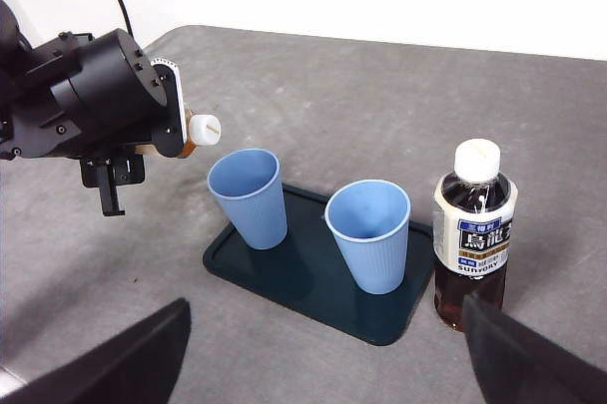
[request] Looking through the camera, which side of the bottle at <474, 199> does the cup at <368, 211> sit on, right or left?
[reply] left
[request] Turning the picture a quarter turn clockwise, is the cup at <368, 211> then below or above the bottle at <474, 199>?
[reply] above
